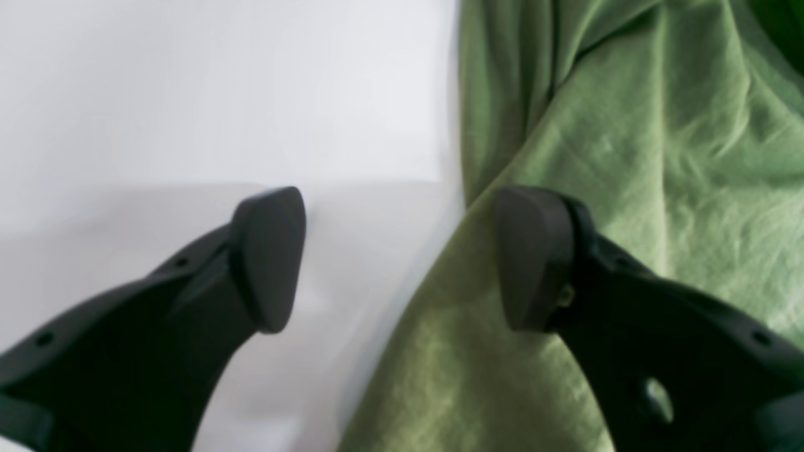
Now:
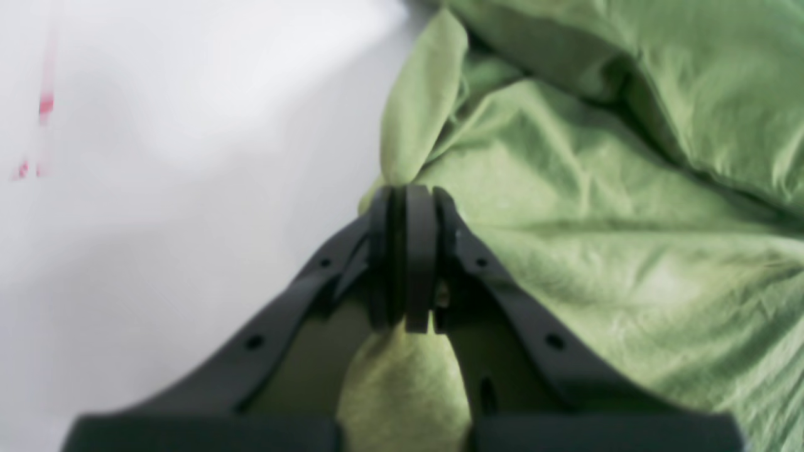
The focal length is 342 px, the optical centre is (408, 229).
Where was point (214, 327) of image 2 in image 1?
[235, 70]
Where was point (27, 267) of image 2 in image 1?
out of view
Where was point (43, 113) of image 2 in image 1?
out of view
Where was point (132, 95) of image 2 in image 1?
out of view
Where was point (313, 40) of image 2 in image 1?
out of view
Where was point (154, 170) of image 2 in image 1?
out of view
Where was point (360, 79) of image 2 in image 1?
out of view
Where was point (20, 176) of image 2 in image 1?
out of view
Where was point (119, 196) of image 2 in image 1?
out of view
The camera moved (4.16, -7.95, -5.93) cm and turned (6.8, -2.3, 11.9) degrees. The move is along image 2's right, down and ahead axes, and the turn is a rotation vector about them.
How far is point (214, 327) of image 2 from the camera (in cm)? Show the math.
In image 1: (235, 70)
Lens distortion: small
With the camera's turn undone = (235, 70) rotated by (-6.8, 2.3, -11.9) degrees = (235, 154)
Shift in y = 154 - 327 = -173 px
Pixels from centre = 154 - 229 = -75 px
Depth = (focal length · move down - pixels from centre · move ahead) / shift = (342 · (-7.95) - (-75) · (-5.93)) / (-173) = (-2718.9 - 444.75) / (-173) = -3163.65 / (-173) = 18.3 cm
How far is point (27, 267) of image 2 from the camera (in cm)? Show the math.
In image 1: out of view, so can't triangulate
Depth by eye ≈ 18.1 cm
